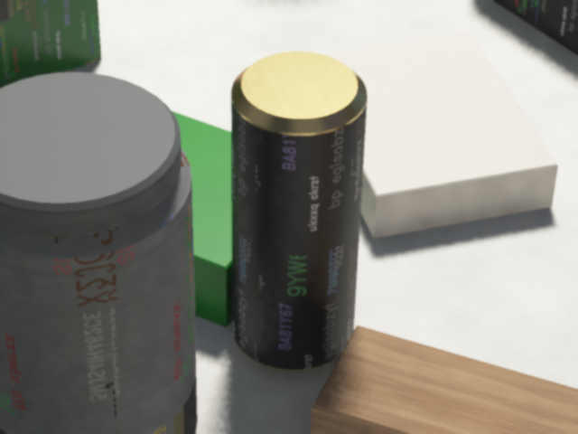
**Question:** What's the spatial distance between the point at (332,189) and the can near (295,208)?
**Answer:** Roughly 16mm

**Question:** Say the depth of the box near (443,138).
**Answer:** Roughly 808mm

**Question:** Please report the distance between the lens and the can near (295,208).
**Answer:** Roughly 661mm

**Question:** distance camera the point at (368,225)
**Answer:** Roughly 797mm

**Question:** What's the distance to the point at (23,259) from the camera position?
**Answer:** Roughly 579mm

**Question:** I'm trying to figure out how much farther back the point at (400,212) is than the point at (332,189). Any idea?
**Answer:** Roughly 125mm

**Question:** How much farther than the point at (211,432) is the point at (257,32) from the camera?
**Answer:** Roughly 227mm

